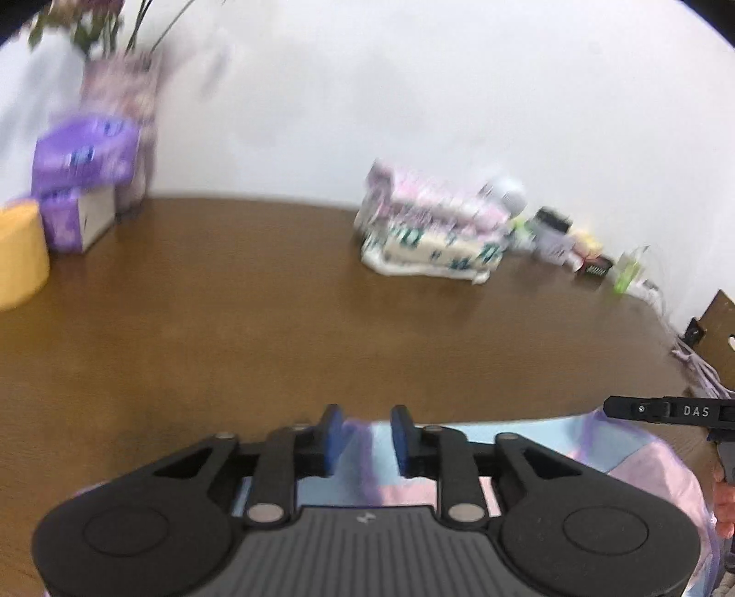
**Question:** Which of the spot at (332, 333) and the spot at (238, 82) is the camera farther from? Answer in a sentence.
**Answer:** That's the spot at (238, 82).

**Question:** So how far away from us is the spot at (229, 214) in this picture? (in mm) Tell me briefly.
**Answer:** 438 millimetres or so.

**Question:** How much farther off is the spot at (143, 240) than the spot at (551, 416)? (in mm) Tell me briefly.
**Answer:** Something like 66 millimetres.

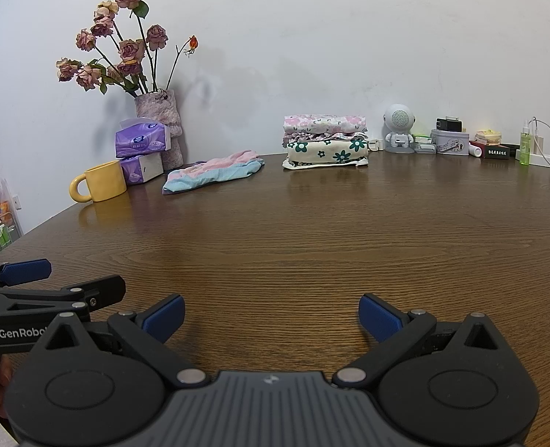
**Question:** Which of the spot at (368, 297) and the spot at (308, 13) is the camera farther from? Answer in a sentence.
**Answer:** That's the spot at (308, 13).

**Question:** So how far away from us is the spot at (261, 119) in this picture? (in mm) Tell me briefly.
**Answer:** 759 millimetres or so.

**Question:** How much farther off is the spot at (363, 16) than the spot at (501, 306)? (in mm) Tell me briefly.
**Answer:** Something like 448 millimetres.

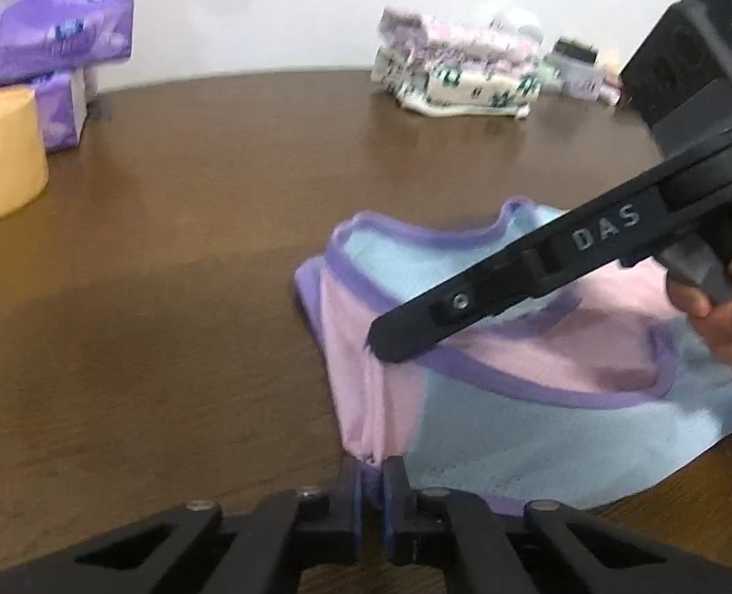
**Question:** Which of the spot at (282, 302) and the spot at (248, 231) is the camera farther from? Answer in a sentence.
**Answer:** That's the spot at (248, 231).

**Question:** So how far away from us is the spot at (641, 526) in this picture? (in mm) Tell me briefly.
**Answer:** 170 millimetres or so.

**Question:** How much farther off is the spot at (611, 280) than the spot at (641, 366)? (in mm) Tell me briefly.
**Answer:** Something like 61 millimetres.

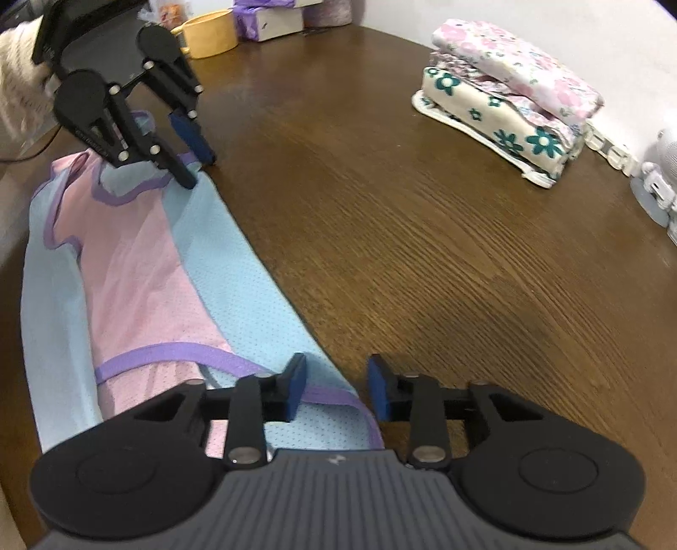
**Question:** Which of the spot at (516, 313) and the spot at (232, 112) is the camera farther from? Answer in a sentence.
**Answer:** That's the spot at (232, 112).

**Question:** So how far away from us is the spot at (524, 93) in this picture? (in mm) Tell me briefly.
**Answer:** 205 millimetres or so.

**Question:** How much farther off is the spot at (497, 255) than the spot at (243, 346)? (in mm) Tell me briefly.
**Answer:** Something like 35 millimetres.

